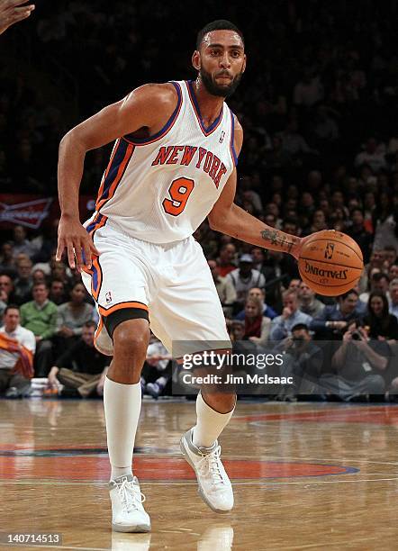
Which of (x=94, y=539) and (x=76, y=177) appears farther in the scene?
(x=76, y=177)

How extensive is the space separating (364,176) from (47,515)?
39.3ft

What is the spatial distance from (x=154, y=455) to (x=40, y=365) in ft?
22.8

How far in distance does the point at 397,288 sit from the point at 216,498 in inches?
307

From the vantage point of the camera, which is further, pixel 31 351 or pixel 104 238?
pixel 31 351

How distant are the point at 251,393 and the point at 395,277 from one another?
221cm

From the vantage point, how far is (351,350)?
1169 centimetres

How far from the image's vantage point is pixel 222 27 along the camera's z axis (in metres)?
4.86

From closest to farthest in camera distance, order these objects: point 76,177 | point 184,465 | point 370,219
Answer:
point 76,177, point 184,465, point 370,219

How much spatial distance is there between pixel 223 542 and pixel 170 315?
1271 mm

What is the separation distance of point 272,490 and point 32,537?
5.45 ft

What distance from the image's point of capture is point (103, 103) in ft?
60.7

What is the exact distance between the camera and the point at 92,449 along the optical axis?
697 centimetres

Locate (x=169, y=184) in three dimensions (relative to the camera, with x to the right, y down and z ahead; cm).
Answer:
(-14, -43, 483)

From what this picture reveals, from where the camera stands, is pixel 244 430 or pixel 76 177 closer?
pixel 76 177

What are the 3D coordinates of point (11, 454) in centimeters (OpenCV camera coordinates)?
(-123, 117, 671)

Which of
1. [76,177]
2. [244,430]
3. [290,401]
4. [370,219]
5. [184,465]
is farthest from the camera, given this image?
[370,219]

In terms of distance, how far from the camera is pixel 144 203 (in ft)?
15.7

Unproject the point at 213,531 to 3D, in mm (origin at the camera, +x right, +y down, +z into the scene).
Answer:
(57, 988, 3949)

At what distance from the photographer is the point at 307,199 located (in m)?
14.9

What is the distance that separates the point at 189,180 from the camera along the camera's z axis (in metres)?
4.84

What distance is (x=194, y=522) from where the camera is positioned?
4.19 metres

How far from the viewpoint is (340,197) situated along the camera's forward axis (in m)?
14.8
